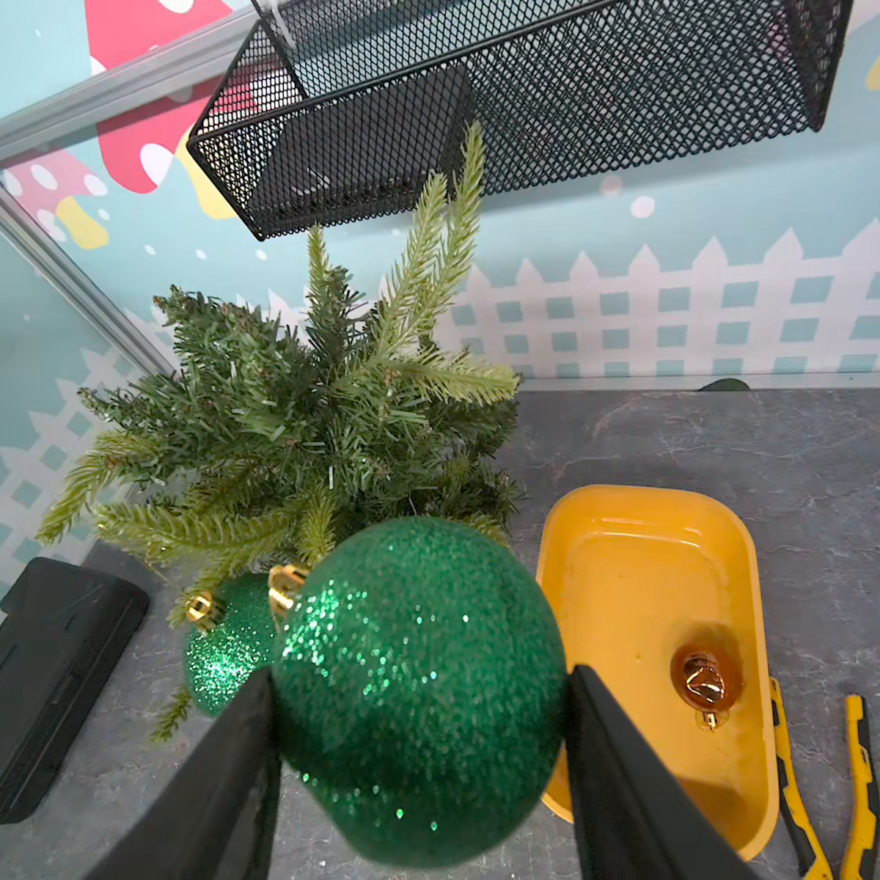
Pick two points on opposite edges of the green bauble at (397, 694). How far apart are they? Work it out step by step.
Actual size ≈ 4.7 cm
Opposite edges: (278, 706), (565, 678)
Size in the image = √((565 - 278)² + (706 - 678)²) = 288 px
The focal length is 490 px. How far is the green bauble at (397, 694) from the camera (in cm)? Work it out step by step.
Depth = focal length × actual size / size in the image = 490 × 4.7 / 288 = 8.0 cm
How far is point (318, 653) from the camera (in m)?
0.080
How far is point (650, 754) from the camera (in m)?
0.068
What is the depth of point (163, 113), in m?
0.532
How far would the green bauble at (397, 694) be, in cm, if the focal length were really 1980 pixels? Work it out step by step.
Depth = focal length × actual size / size in the image = 1980 × 4.7 / 288 = 32.3 cm
